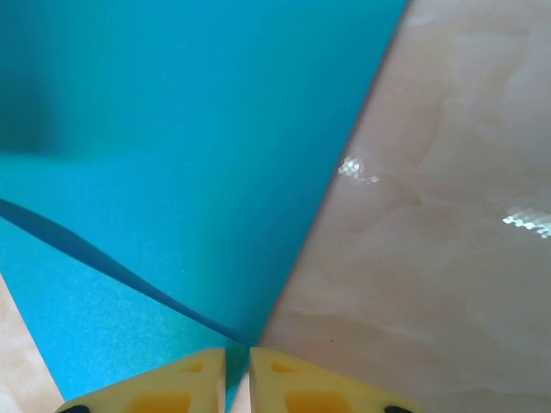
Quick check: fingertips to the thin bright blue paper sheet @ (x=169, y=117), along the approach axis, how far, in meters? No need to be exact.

0.03 meters

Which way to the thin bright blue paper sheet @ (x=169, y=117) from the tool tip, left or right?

Left

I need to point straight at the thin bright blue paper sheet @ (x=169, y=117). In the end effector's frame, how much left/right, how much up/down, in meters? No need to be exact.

Left: 0.02 meters; up: 0.05 meters

